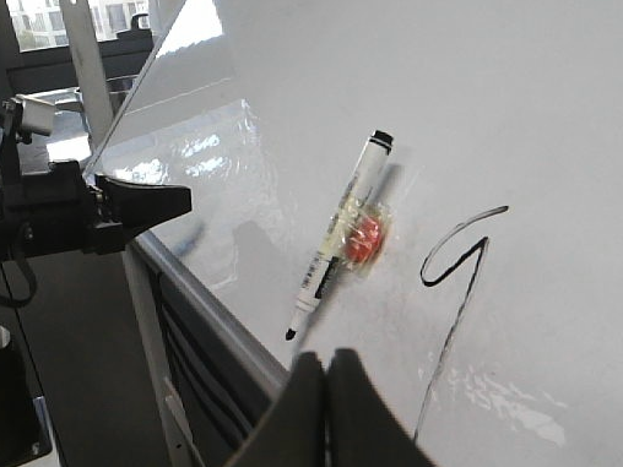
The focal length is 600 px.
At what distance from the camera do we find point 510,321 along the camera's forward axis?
10.75 inches

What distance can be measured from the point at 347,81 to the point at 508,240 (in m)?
0.222

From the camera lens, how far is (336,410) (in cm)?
8.7

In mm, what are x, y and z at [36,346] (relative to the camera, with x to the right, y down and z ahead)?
(-471, 193, 1046)

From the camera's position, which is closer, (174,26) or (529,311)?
(529,311)

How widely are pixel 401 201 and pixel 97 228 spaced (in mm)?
220

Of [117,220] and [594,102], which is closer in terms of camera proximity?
[594,102]

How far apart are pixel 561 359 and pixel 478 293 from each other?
0.177 ft

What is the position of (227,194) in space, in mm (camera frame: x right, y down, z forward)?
(-76, -36, 545)

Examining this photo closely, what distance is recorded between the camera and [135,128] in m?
0.845

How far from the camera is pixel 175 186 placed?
49.6 cm

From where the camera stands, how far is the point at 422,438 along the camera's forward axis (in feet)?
0.935

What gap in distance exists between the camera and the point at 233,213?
0.522 m

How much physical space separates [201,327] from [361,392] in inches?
16.51

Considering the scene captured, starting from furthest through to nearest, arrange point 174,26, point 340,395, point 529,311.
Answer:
point 174,26, point 529,311, point 340,395

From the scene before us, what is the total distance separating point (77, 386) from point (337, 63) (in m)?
0.867

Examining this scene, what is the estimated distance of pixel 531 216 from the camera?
0.287m

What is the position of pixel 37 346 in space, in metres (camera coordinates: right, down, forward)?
(-0.469, 0.193, 1.047)

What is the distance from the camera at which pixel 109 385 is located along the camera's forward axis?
1131mm

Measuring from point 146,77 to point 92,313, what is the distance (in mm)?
433

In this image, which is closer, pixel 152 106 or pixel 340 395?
pixel 340 395

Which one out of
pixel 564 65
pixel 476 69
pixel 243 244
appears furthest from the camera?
pixel 243 244

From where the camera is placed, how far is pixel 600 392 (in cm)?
23.2
